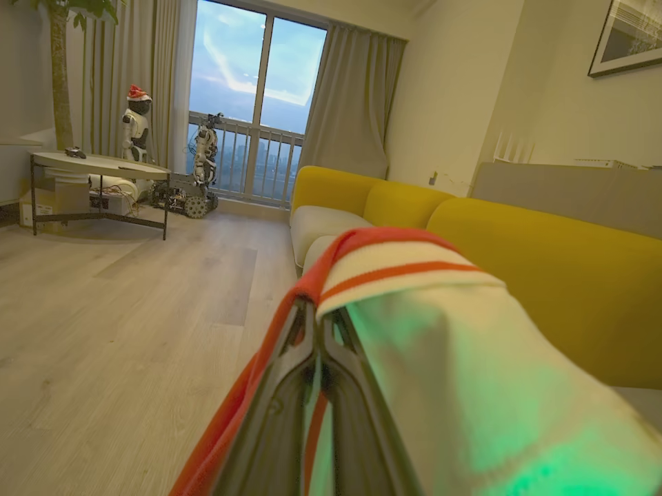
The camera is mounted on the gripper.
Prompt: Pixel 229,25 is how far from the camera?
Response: 3.58 metres from the camera.

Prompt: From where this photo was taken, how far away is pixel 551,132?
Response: The camera is 1.95 metres from pixel 551,132.

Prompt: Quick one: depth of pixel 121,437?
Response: Looks like 0.79 metres.

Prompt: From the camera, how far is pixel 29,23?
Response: I'd estimate 2.33 metres.

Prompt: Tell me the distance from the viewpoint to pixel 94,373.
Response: I'd say 0.97 metres.

